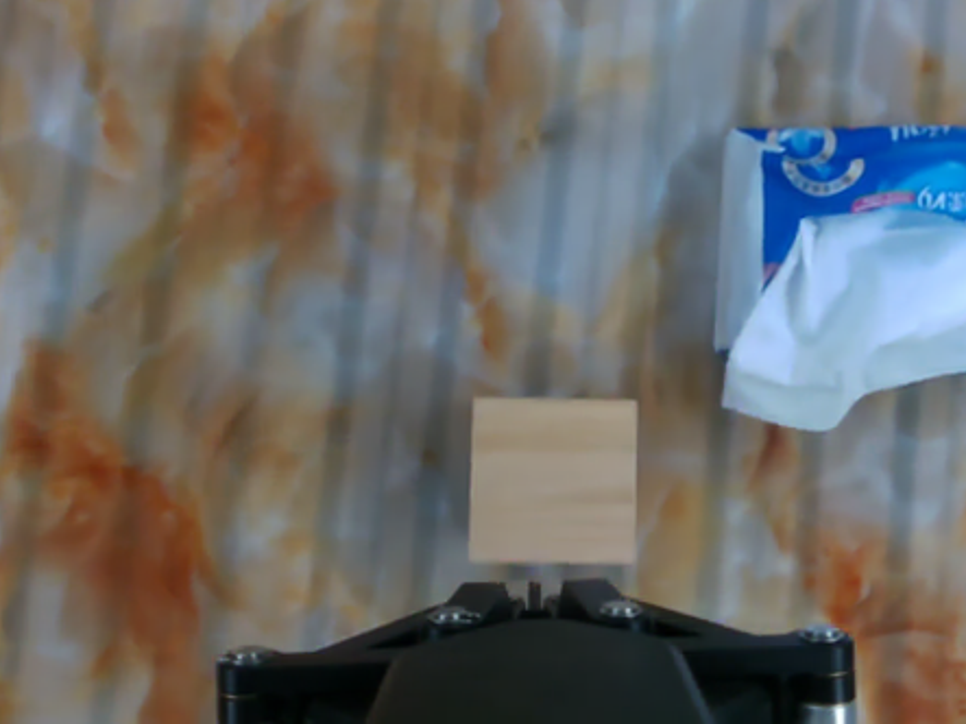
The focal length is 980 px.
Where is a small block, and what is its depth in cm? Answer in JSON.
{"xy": [550, 443], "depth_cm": 35.8}
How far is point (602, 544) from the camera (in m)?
0.356
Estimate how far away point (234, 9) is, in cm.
42.3
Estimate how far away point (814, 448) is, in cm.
42.2
